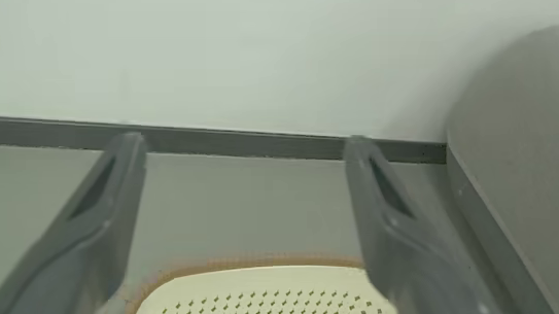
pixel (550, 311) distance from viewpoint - 0.595 metres
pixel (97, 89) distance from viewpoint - 0.661 metres
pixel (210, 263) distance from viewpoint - 0.475 metres
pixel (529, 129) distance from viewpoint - 0.634 metres
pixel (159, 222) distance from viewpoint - 0.670 metres
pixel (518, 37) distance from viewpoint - 0.743 metres
